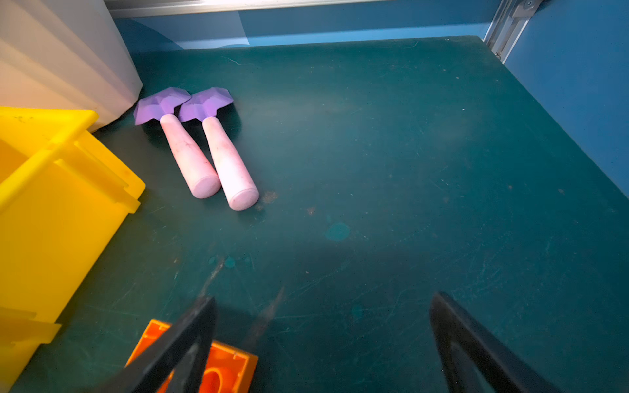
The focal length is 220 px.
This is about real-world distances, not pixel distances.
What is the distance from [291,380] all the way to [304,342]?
0.060 ft

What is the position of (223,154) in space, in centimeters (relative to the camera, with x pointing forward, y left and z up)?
(19.4, 8.0, 2.3)

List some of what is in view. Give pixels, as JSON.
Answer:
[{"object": "rail", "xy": [238, 4]}, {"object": "flower pot", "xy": [50, 50]}]

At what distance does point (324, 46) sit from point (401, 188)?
27.7 centimetres

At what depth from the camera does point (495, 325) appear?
0.138m

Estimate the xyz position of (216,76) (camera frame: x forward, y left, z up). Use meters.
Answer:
(0.325, 0.145, 0.146)

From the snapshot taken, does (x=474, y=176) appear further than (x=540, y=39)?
No

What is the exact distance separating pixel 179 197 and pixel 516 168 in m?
0.314

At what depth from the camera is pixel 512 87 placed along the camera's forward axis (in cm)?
27.5

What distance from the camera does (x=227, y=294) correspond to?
6.08 inches

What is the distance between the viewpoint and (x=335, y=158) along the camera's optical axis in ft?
0.732

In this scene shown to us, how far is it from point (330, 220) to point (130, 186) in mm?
174

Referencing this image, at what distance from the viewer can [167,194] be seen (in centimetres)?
20.6

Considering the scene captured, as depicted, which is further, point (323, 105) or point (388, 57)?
point (388, 57)

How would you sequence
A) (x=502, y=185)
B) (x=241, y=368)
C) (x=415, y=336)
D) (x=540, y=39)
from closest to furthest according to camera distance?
(x=241, y=368)
(x=415, y=336)
(x=502, y=185)
(x=540, y=39)

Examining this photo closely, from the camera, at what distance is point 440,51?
13.13 inches

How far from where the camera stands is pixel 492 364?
0.063 m

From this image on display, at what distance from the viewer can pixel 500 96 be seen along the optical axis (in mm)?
266
